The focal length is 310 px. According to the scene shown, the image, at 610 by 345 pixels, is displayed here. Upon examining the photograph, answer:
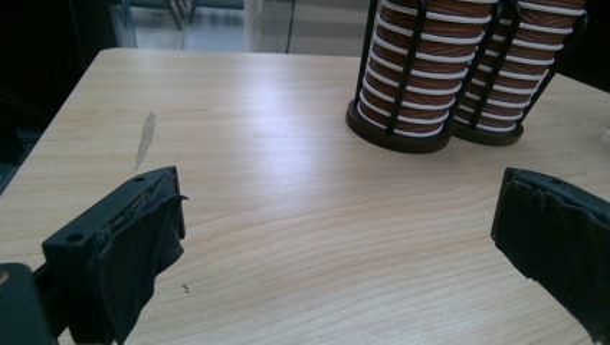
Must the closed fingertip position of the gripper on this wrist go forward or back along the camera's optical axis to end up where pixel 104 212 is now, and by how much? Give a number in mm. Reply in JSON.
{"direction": "back", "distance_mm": 46}

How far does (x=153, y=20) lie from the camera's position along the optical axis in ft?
10.170

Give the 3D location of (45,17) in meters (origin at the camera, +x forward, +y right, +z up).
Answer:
(1.040, -0.871, 0.520)

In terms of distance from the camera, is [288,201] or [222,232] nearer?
[222,232]

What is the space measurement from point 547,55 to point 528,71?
0.019m

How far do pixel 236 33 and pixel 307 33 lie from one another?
1.739 metres

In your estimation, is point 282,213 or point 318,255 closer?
point 318,255

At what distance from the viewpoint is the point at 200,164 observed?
0.237m

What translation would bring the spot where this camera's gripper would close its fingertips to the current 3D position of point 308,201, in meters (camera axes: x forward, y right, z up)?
(0.107, -0.007, -0.018)

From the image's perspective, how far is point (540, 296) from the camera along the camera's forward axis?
17.6 cm

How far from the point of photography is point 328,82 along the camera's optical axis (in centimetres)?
41.2

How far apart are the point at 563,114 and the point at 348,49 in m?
1.419

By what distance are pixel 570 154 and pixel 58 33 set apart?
1432 millimetres

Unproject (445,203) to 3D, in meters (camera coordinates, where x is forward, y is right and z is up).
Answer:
(0.235, 0.105, -0.023)

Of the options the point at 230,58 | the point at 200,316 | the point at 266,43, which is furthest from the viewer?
the point at 266,43

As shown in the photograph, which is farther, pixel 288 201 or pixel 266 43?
pixel 266 43

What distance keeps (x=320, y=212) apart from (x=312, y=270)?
4.8cm

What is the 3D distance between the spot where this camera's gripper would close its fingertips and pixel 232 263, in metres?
0.090

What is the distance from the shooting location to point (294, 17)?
1.538 m

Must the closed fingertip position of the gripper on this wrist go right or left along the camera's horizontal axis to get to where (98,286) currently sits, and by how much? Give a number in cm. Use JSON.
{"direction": "left", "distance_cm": 4.9}

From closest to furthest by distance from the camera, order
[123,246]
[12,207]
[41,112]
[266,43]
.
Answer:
[123,246] < [12,207] < [41,112] < [266,43]

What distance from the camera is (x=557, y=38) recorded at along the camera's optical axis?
0.271m

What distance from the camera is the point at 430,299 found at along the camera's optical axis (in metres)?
0.167

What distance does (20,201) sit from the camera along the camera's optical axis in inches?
7.33

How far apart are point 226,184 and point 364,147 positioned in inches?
5.23

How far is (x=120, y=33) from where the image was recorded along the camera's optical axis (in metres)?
1.384

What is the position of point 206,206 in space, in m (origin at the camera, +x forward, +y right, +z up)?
(0.203, -0.064, -0.022)
